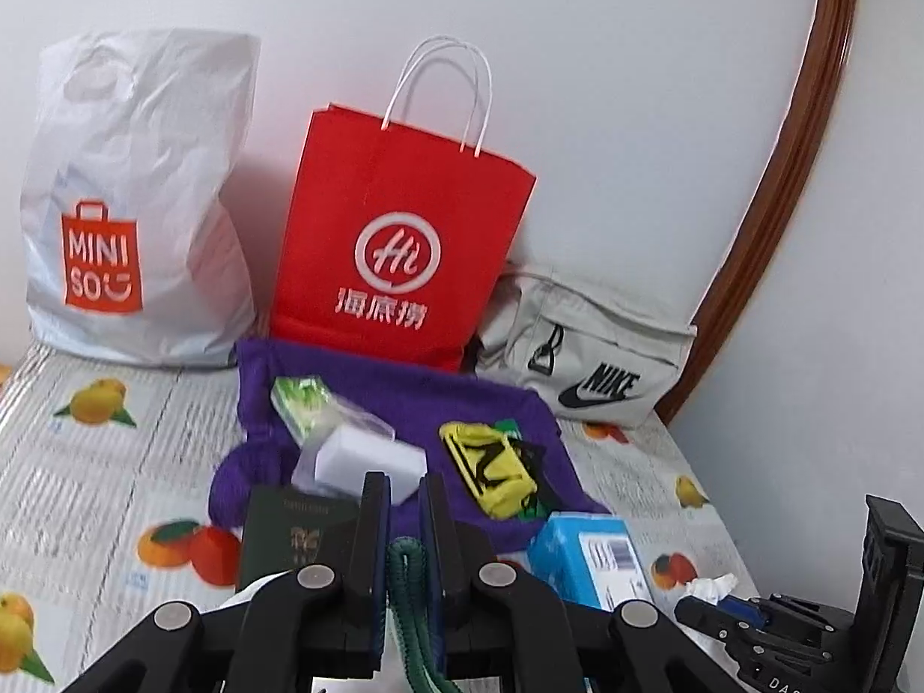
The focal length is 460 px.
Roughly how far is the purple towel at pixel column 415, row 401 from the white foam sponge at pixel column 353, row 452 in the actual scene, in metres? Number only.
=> 0.183
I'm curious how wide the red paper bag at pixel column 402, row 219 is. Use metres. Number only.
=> 0.225
